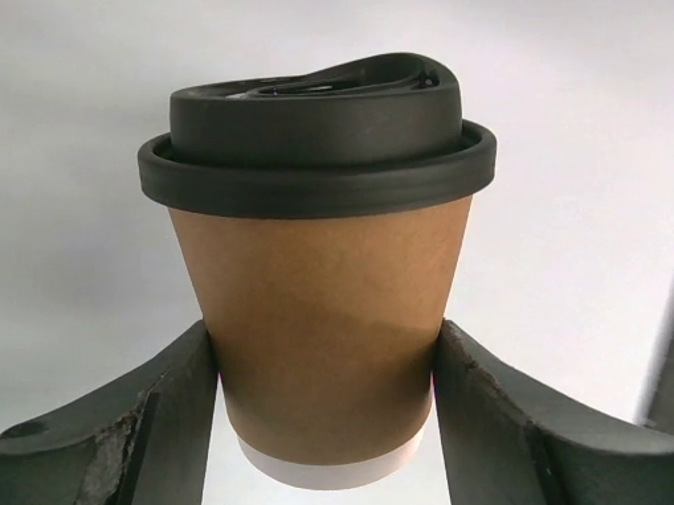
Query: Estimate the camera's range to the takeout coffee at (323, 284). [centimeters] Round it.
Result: It's about 11 cm away.
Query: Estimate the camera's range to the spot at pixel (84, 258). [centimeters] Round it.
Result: It's about 21 cm away.
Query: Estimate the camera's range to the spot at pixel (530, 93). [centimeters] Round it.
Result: It's about 29 cm away.
